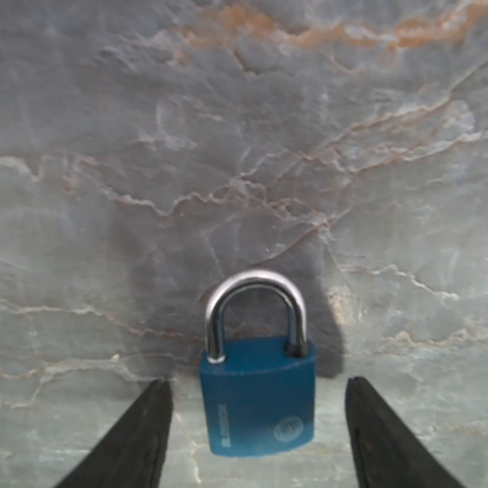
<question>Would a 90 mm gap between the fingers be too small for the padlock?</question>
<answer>no</answer>
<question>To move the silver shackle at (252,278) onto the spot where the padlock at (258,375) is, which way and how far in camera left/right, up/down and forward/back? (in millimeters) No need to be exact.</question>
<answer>right by 2 mm; down by 27 mm; back by 2 mm</answer>
